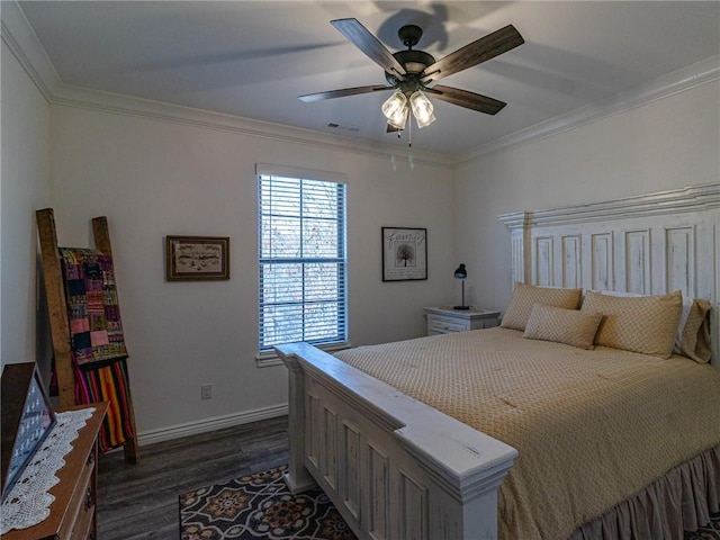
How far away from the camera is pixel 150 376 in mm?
2861

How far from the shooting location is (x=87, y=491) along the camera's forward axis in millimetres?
1316

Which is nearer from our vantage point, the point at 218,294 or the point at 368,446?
the point at 368,446

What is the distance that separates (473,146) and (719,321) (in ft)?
8.48

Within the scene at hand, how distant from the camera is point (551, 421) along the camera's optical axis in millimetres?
1400

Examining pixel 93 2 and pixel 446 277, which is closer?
pixel 93 2

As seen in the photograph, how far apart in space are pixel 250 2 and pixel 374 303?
9.07 ft

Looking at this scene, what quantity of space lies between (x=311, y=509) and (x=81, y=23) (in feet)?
9.42

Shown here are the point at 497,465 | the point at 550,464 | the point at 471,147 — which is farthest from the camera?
the point at 471,147

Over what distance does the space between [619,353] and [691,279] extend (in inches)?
31.4

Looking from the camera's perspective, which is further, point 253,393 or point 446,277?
point 446,277

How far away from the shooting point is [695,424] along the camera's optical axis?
191 centimetres

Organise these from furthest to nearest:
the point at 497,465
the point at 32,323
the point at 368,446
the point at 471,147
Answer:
the point at 471,147
the point at 32,323
the point at 368,446
the point at 497,465

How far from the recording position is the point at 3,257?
1.81 metres

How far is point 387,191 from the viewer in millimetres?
3982

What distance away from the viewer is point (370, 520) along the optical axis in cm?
157

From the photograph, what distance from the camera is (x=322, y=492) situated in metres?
2.23

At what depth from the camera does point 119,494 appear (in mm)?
2221

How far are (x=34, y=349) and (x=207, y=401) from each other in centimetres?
124

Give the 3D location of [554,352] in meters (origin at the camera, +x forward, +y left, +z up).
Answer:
(2.25, -1.19, -0.51)

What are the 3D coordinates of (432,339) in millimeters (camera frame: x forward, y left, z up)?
(2711, -535, -510)

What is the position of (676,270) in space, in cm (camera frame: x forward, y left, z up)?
(251, -216, 0)

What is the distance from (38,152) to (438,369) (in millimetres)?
2782
